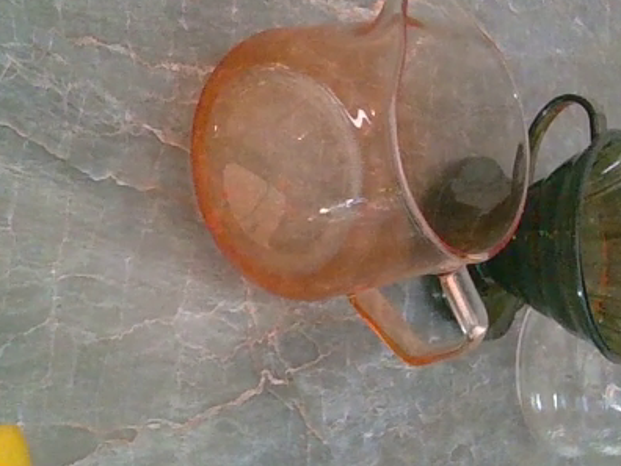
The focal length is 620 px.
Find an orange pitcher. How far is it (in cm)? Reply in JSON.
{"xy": [301, 115], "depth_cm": 23.4}
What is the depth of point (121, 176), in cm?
20.2
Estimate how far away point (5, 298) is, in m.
0.176
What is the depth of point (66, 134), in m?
0.190
